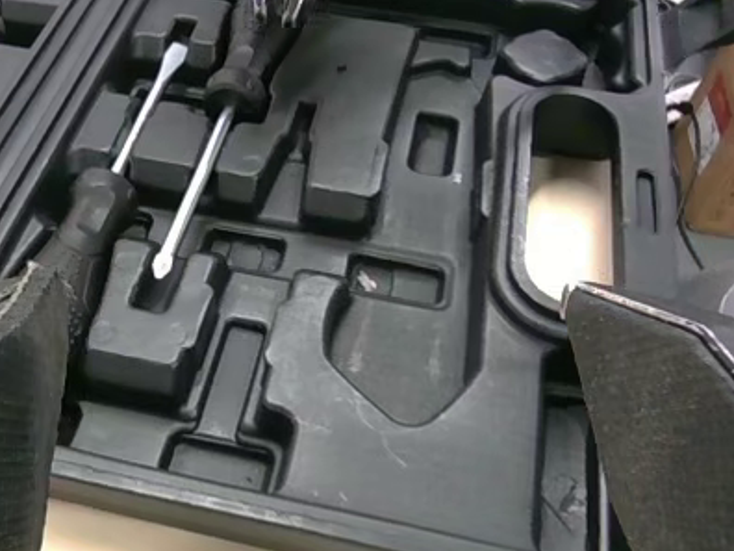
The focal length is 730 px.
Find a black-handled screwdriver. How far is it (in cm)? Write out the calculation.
Position in the image: (75, 253)
Edges: (77, 181), (134, 203)
Size in pixels = sqrt((134 - 77)**2 + (203 - 181)**2) = 61 px
Physical size ~ 1.8 cm
Distance from the camera = focal length * physical size / size in pixels = 730 * 1.8 / 61 = 21.5 cm
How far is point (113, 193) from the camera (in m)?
0.211
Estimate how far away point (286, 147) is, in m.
0.229
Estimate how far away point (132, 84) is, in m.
0.251
